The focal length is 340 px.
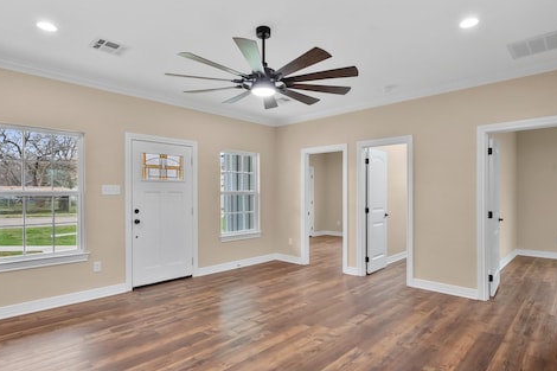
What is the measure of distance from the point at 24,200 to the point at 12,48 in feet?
5.31

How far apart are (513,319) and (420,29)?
308 centimetres

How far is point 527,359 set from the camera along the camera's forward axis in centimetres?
258

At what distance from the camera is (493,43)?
10.6 ft

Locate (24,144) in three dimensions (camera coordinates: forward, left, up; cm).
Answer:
(392, 289, 46)

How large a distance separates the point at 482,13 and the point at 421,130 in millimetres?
2040

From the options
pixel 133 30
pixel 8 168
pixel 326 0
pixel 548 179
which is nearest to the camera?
pixel 326 0

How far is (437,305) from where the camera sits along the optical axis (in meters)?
3.88

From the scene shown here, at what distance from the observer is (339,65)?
3.84 m

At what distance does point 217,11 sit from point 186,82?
1.84 meters

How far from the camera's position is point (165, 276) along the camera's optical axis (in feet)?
16.3

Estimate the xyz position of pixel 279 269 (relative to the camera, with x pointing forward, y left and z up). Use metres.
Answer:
(5.77, -0.01, -1.47)

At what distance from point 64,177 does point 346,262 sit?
4186 mm

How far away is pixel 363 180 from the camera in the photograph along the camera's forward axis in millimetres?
5262

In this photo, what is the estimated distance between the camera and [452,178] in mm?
4332

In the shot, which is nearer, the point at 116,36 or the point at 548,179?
the point at 116,36

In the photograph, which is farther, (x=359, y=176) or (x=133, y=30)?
(x=359, y=176)

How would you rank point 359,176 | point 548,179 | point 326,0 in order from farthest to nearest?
point 548,179 → point 359,176 → point 326,0

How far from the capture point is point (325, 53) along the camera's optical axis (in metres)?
2.42

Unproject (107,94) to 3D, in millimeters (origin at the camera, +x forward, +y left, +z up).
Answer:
(4516, 2243, 1190)

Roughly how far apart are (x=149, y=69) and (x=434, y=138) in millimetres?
3725

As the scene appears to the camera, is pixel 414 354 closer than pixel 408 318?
Yes

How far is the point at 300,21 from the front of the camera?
2.90 metres
